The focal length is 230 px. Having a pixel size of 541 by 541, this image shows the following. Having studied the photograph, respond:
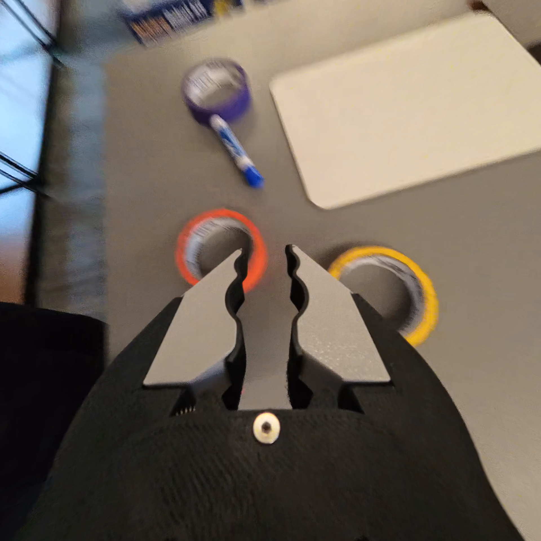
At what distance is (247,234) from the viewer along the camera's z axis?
10.61 inches

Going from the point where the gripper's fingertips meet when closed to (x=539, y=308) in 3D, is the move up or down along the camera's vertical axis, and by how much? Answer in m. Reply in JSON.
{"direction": "down", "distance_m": 0.048}

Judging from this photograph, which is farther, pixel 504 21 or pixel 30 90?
pixel 30 90

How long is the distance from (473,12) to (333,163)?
31.5cm

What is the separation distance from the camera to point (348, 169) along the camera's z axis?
278 millimetres

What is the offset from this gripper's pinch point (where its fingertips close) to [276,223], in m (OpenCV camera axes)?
(0.009, -0.044, 0.121)

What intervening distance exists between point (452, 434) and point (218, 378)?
0.198ft

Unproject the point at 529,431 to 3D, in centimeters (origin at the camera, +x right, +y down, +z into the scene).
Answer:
(21.1, 13.2, 18.5)

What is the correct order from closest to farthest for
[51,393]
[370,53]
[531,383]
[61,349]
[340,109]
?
[531,383], [51,393], [61,349], [340,109], [370,53]

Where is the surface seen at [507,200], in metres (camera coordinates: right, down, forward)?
(0.253, -0.074, 0.242)

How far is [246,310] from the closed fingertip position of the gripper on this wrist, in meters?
0.115

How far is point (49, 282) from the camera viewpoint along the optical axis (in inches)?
47.81

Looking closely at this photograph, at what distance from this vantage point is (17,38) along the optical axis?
182.2 cm

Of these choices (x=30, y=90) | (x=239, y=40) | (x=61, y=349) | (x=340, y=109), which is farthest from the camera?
(x=30, y=90)

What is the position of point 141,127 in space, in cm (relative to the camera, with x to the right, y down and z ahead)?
(-20.1, -22.3, 35.5)

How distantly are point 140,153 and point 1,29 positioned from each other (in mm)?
3180

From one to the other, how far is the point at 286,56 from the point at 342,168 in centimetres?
22.6

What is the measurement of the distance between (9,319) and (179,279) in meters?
0.167

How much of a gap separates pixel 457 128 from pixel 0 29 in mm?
3512

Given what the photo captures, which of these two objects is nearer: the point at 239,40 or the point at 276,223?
the point at 276,223

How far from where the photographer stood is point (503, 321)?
0.693ft

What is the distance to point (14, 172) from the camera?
137.0 centimetres

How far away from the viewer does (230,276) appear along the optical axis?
0.107 metres

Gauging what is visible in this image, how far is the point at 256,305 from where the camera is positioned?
250mm

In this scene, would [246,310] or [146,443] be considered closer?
[146,443]

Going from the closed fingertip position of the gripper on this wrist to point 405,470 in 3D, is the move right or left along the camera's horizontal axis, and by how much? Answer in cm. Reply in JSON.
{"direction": "right", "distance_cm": 2.8}

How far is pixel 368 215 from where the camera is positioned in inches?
10.25
